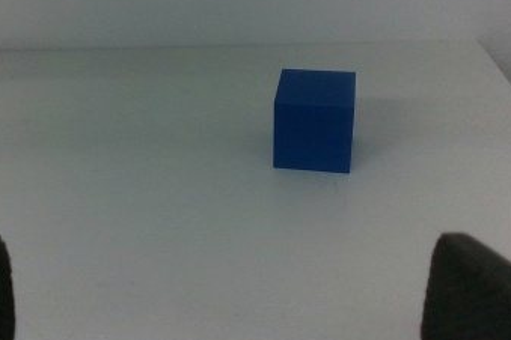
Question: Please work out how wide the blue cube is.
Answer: 1.9 inches.

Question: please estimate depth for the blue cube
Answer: 17.3 inches.

